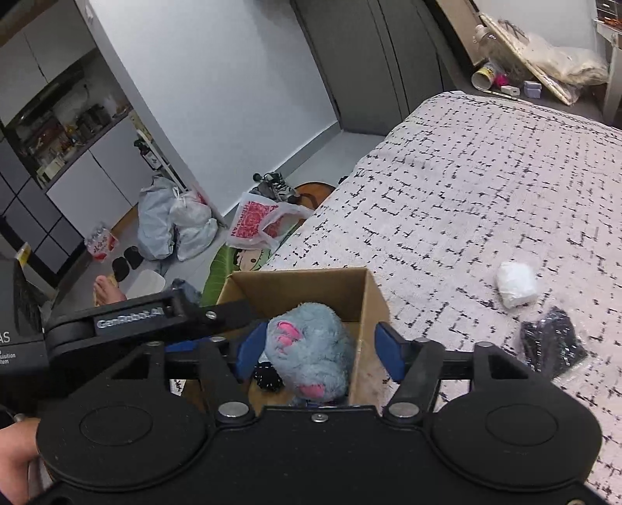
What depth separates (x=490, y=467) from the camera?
0.111ft

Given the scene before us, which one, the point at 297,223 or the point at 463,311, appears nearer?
the point at 463,311

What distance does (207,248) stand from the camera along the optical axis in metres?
1.302

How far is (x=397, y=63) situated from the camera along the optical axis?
1070 mm

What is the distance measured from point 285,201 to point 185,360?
118.6 centimetres

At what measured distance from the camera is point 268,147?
137.0 cm

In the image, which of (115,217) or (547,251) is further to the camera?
(115,217)

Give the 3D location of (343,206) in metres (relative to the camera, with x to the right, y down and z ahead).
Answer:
(0.036, -0.074, 0.434)

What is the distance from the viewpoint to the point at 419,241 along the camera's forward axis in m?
0.354

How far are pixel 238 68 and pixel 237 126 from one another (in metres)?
0.284

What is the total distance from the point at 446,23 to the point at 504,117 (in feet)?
1.186

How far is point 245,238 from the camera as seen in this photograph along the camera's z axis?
1132 mm

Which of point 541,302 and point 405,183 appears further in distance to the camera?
point 405,183

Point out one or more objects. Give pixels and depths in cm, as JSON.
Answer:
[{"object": "black packet", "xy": [554, 342], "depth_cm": 18.2}]

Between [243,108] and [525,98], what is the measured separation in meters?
1.140

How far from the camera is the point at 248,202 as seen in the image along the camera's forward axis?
1195 millimetres

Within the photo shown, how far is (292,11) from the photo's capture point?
110.3 centimetres

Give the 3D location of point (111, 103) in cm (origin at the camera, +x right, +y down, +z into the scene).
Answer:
(-167.4, -122.2, 163.4)
